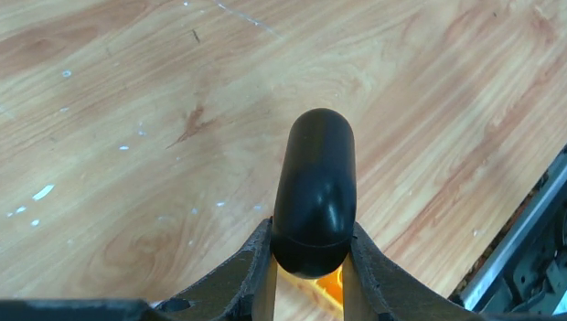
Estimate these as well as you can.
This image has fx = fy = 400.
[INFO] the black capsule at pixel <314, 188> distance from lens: 4.3 in.
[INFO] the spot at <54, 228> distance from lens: 7.1 in.
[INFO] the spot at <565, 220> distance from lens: 13.3 in.
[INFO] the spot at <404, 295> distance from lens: 3.1 in.
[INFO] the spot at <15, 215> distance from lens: 6.8 in.
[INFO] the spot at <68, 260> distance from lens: 7.1 in.
